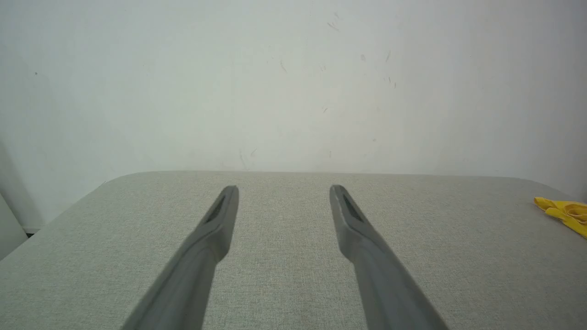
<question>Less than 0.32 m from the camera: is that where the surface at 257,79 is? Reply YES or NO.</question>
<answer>NO</answer>
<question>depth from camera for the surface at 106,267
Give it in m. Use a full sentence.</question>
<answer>The surface at 106,267 is at a depth of 0.264 m.</answer>
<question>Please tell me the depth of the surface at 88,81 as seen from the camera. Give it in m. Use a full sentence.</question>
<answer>Seen from the camera, the surface at 88,81 lies at a depth of 0.573 m.</answer>
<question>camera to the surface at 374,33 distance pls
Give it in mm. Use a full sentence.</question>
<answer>Measured from the camera, the surface at 374,33 is 547 mm away.</answer>
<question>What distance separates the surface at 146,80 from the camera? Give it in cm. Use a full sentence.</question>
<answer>Seen from the camera, the surface at 146,80 lies at a depth of 57.8 cm.</answer>
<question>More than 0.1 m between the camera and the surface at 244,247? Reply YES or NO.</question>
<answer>YES</answer>
